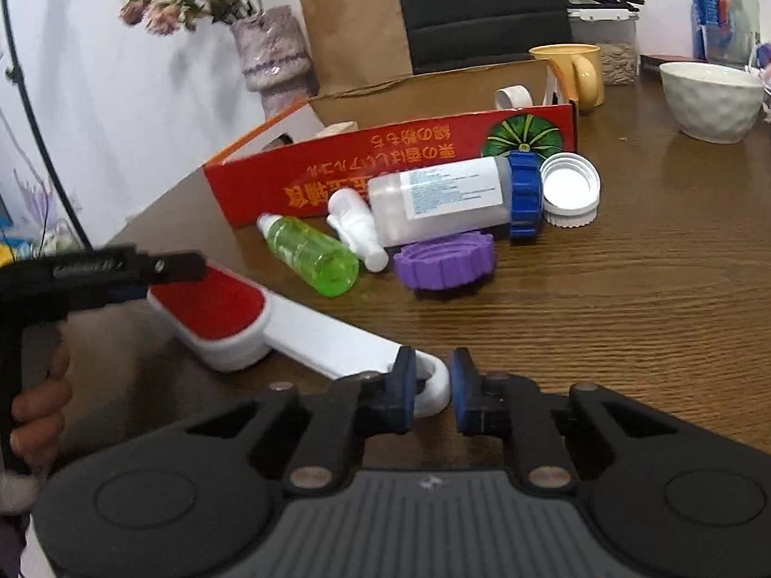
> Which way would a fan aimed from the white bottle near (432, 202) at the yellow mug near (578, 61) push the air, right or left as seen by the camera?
right
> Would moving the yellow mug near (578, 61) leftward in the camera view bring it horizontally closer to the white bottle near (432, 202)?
yes
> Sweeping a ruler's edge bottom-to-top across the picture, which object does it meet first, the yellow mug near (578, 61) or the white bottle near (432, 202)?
the white bottle
